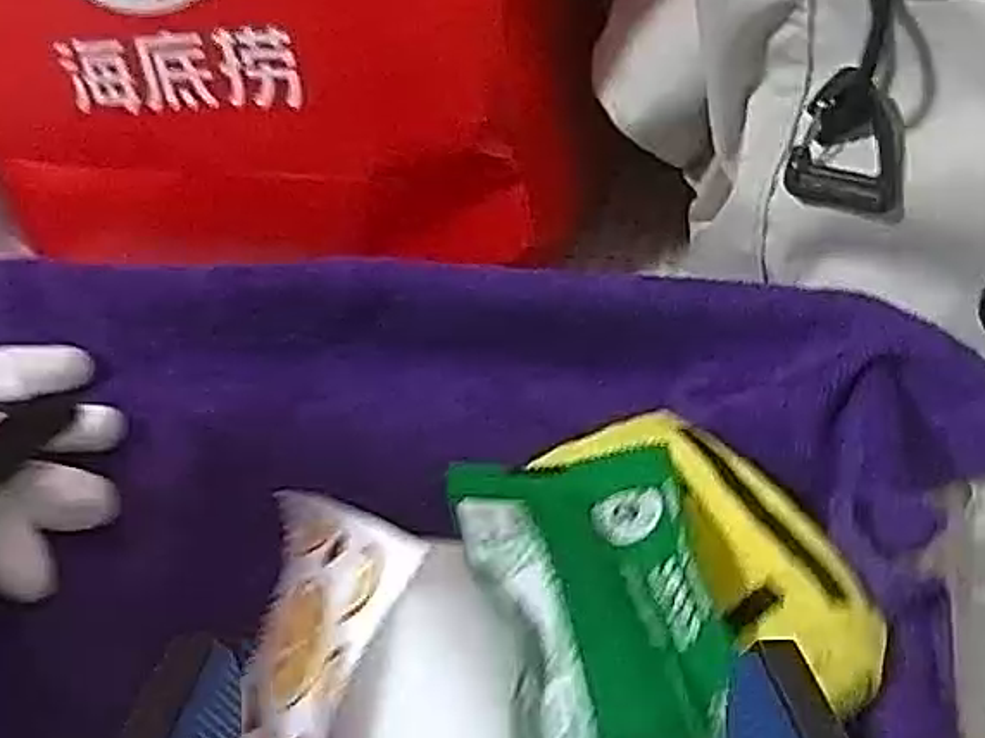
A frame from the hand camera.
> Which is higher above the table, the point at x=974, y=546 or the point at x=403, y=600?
The point at x=403, y=600 is higher.
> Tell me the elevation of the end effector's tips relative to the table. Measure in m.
I'd estimate 0.112 metres.
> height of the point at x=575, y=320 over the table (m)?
Its height is 0.028 metres.
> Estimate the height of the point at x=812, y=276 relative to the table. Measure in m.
Its height is 0.040 metres.
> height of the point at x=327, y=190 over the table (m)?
Its height is 0.048 metres.
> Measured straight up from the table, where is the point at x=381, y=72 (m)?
Its height is 0.091 metres.
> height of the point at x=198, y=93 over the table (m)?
It's 0.083 metres up.
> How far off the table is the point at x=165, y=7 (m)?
It's 0.115 metres up.
